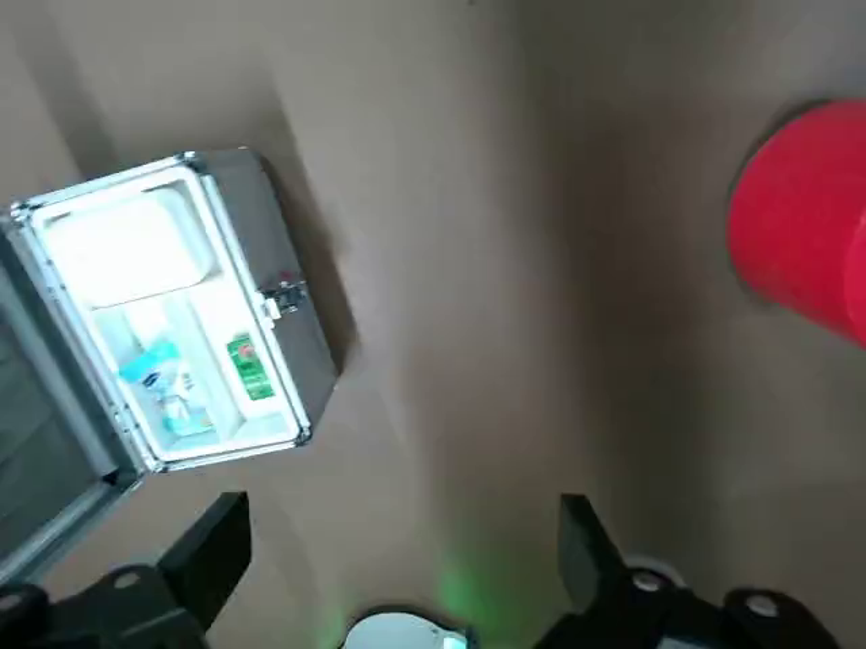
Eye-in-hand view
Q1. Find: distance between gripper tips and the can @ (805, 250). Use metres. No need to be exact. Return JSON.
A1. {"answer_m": 0.37}

